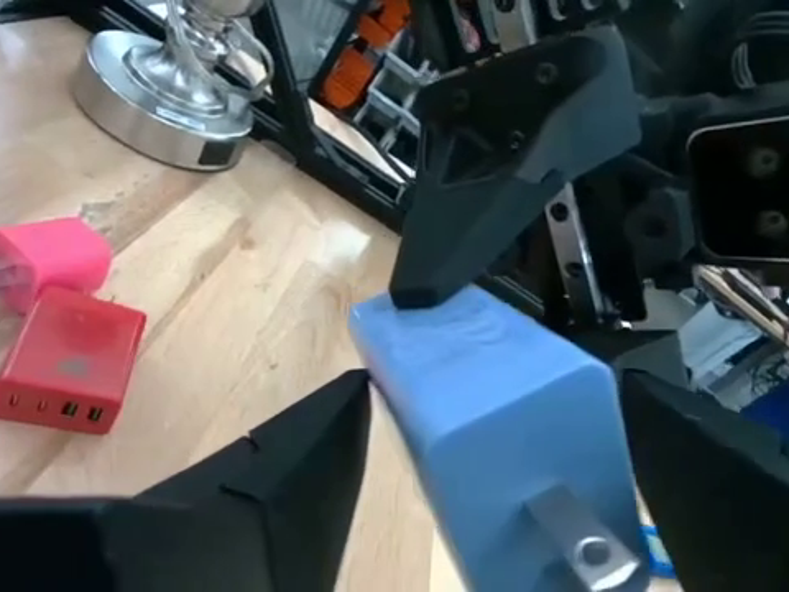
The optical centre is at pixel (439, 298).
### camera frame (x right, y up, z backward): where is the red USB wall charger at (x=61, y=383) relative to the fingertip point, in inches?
-6.2, -0.6, -3.7

